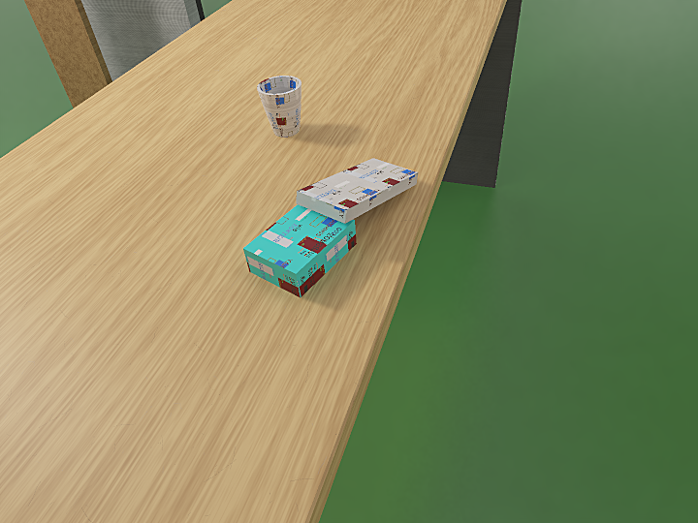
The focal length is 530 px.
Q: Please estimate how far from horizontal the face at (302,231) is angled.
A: 0 deg
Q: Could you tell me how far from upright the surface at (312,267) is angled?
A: 0 deg
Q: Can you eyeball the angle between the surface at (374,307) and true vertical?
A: 90 deg
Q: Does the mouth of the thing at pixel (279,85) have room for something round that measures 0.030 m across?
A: yes
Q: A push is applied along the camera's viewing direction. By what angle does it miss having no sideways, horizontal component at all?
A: 47 deg
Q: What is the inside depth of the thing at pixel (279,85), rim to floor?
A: 0.062 m
